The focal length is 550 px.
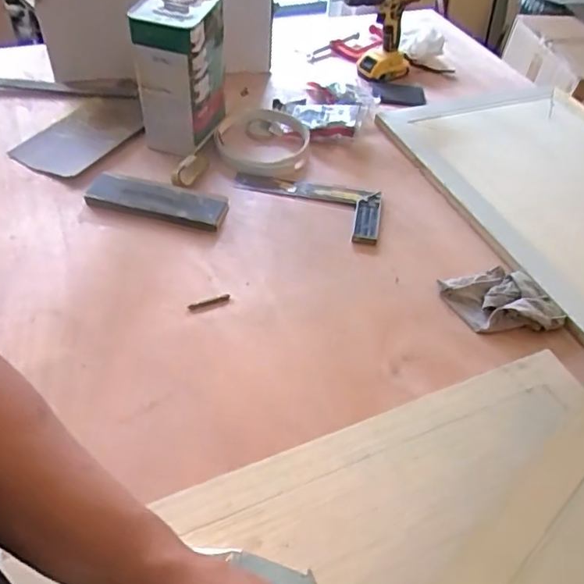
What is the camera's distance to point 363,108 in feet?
3.514

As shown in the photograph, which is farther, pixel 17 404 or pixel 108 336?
pixel 108 336

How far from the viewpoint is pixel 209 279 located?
82.0 centimetres

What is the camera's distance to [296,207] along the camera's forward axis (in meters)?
0.942

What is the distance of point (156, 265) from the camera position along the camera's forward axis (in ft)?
2.697

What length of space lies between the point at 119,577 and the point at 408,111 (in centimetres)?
104.0

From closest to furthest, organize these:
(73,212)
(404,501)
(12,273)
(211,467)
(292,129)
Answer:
1. (404,501)
2. (211,467)
3. (12,273)
4. (73,212)
5. (292,129)

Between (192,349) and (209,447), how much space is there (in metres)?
0.140

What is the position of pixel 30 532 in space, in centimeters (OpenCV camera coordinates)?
(-16.3, 15.0, 34.5)

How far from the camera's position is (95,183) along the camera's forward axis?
917 millimetres

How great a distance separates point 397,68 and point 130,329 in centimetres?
90.0

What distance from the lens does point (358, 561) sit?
0.532 m

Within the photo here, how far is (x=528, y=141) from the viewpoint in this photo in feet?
3.617

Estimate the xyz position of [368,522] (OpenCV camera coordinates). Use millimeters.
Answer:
(78, 235, 556)

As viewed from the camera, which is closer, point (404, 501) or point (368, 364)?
point (404, 501)

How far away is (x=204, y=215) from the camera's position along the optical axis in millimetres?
884

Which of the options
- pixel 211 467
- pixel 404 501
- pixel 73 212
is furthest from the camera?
pixel 73 212

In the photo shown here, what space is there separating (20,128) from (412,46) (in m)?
0.875

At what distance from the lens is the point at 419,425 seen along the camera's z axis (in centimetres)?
64.2

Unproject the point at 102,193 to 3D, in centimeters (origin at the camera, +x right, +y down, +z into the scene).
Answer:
(-30.8, -16.0, 91.7)

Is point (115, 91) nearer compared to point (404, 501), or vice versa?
point (404, 501)

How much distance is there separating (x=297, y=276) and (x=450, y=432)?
0.316 m

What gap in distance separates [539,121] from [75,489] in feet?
3.691
